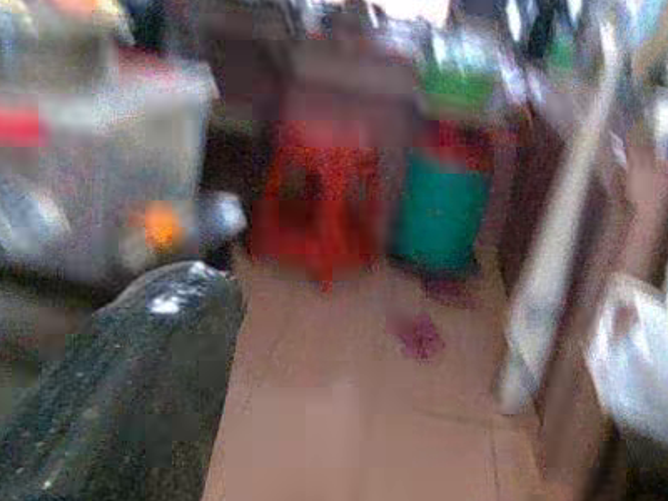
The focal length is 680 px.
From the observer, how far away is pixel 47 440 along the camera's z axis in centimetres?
6.2

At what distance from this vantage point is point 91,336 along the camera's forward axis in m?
0.075

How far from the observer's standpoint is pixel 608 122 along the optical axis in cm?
124.8

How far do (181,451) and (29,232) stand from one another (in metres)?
0.992

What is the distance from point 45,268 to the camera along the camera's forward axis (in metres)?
1.000

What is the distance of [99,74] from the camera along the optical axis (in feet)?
3.150

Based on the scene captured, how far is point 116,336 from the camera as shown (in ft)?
0.244

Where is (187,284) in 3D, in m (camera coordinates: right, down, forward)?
(-0.018, 0.004, 0.088)

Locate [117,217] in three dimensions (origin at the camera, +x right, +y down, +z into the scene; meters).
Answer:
(-0.290, -0.044, 0.961)

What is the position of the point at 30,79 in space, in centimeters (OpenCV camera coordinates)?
(-38.7, -22.0, 92.9)

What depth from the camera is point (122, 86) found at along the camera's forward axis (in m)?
1.044

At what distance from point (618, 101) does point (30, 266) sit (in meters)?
1.022

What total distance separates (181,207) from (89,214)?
0.197m

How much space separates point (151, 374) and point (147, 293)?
1.5 cm

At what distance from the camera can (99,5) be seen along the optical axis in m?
1.064

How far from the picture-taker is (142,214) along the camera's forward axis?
102.1 cm

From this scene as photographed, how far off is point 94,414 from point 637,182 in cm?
114.3

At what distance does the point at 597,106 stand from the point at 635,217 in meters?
0.280
